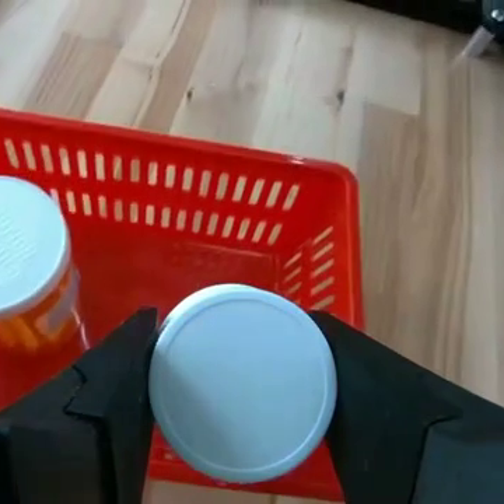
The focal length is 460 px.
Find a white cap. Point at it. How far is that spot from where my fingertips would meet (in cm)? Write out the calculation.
Where the fingertips would meet: pixel (239, 335), depth ≈ 11.0 cm
White cap: pixel (242, 380), depth ≈ 8.4 cm
Forward = object depth - fingertip depth = 8.4 - 11.0 = -2.6 cm
Right of the fingertips ≈ -0.2 cm
Down from the fingertips ≈ 0.4 cm
Distance = √(forward² + right² + down²) = √((-2.6)² + (-0.2)² + 0.4²) = 2.6 cm
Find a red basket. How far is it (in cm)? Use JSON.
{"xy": [196, 214], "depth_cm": 19.5}
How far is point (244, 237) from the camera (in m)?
0.203
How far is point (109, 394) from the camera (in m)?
0.066
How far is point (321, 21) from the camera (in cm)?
29.4
